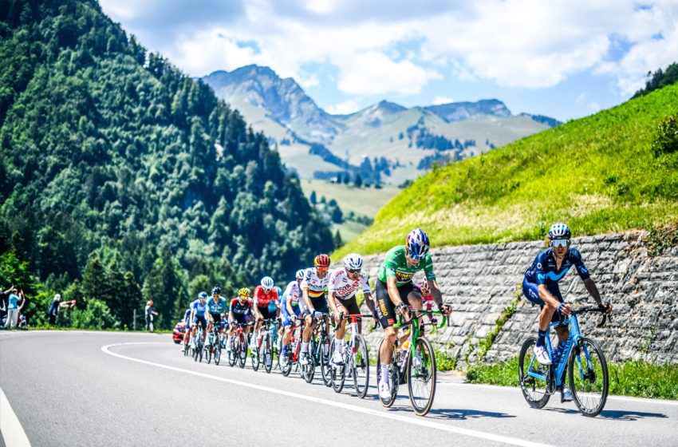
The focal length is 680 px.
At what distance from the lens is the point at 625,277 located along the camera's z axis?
14445 millimetres

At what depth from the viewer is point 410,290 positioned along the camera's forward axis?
9.41m

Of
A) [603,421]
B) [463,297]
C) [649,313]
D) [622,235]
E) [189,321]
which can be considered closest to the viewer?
[603,421]

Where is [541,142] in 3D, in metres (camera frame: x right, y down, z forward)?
(8.81, -3.53, 29.67)

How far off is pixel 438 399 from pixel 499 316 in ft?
22.9

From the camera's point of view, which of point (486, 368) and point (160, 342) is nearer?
point (486, 368)

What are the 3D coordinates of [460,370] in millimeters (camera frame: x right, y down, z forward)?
(2885, 3491, 16156)

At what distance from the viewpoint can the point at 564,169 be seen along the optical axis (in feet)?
80.2

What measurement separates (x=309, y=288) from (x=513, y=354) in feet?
16.2

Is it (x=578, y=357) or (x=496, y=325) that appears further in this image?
(x=496, y=325)

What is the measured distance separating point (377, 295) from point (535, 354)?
2.21 m

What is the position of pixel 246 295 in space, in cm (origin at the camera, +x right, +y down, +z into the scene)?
(-252, 196, 1847)

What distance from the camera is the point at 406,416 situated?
829cm

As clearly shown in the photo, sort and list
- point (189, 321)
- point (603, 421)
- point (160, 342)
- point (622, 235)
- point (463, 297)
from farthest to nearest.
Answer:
point (160, 342), point (189, 321), point (463, 297), point (622, 235), point (603, 421)

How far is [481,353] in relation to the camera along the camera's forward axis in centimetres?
1602

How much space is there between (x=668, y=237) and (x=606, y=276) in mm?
1492

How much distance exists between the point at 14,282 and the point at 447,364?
5798cm

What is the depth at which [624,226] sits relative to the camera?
16297mm

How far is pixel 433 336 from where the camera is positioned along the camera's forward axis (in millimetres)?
18484

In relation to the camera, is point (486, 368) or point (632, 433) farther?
point (486, 368)

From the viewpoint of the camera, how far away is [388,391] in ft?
29.7

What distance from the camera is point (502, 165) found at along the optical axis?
28797 millimetres

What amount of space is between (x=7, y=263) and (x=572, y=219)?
62.2 m
